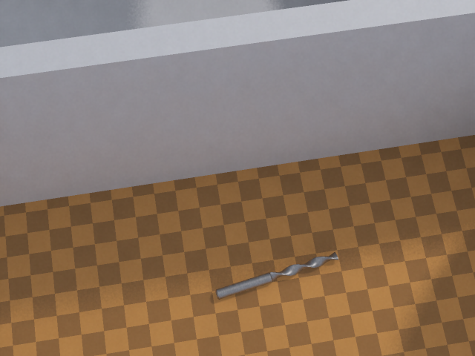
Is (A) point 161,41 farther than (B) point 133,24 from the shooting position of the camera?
No

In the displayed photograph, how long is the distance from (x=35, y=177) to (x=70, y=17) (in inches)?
3.78

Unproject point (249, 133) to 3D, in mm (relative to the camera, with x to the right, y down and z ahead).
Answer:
(5, -18, 307)

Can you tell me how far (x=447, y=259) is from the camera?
33.8 centimetres

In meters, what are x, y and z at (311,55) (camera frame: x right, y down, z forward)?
(0.025, -0.041, 0.250)

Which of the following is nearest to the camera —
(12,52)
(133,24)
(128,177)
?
(12,52)

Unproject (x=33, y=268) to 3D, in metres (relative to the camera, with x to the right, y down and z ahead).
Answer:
(-0.090, 0.040, 0.331)

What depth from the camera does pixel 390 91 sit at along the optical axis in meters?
0.290

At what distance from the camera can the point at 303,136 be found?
0.321 m

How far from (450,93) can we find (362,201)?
2.67 inches

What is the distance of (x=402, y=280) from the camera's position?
334 mm

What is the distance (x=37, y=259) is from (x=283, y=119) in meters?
0.126

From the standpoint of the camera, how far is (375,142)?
0.343 meters

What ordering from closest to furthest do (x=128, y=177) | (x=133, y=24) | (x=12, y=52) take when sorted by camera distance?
(x=12, y=52), (x=128, y=177), (x=133, y=24)

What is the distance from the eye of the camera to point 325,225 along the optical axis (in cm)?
34.1

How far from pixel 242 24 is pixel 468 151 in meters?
0.163

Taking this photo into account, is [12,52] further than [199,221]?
No

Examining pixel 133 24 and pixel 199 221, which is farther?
pixel 133 24

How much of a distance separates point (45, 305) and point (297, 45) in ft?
0.541

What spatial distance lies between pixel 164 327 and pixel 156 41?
0.140m

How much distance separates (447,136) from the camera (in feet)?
1.160

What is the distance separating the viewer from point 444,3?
24.2 cm

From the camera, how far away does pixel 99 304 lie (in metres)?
0.327
